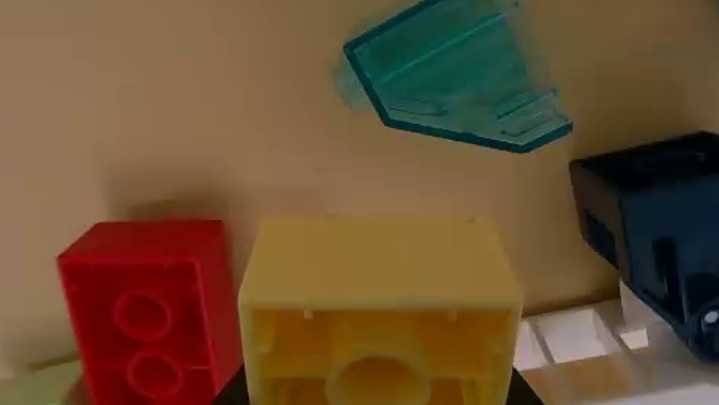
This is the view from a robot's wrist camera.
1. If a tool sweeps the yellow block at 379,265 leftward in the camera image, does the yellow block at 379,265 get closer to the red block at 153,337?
Yes
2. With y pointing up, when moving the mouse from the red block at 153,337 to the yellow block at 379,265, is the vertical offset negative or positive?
Positive
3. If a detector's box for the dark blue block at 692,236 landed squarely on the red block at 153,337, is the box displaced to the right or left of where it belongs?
Left
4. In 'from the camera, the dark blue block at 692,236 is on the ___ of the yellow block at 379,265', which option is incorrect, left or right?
Left
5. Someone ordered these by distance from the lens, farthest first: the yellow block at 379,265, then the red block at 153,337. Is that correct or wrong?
Wrong
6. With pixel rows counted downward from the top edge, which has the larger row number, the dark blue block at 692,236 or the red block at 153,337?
The red block
